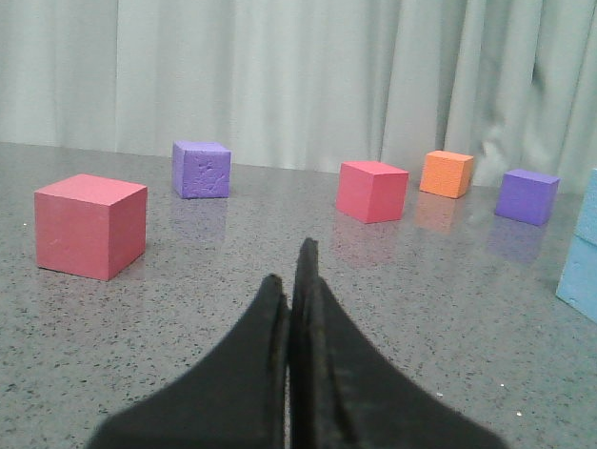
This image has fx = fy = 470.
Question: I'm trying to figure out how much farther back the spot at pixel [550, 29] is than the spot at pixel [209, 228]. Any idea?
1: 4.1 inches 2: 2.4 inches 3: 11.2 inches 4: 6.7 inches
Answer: 3

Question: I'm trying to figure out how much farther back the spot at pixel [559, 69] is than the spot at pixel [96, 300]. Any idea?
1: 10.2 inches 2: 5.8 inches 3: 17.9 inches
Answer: 3

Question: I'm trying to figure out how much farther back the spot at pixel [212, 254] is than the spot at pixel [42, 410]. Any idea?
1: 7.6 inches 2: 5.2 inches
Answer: 1

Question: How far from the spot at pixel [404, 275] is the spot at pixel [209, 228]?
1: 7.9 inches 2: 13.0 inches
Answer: 1

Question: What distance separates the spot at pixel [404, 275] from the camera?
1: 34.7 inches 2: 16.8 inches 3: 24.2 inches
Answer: 2

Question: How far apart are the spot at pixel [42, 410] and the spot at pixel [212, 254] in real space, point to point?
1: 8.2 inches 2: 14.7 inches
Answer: 1

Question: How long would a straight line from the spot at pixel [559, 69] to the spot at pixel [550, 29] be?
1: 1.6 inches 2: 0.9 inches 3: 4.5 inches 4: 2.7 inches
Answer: 4

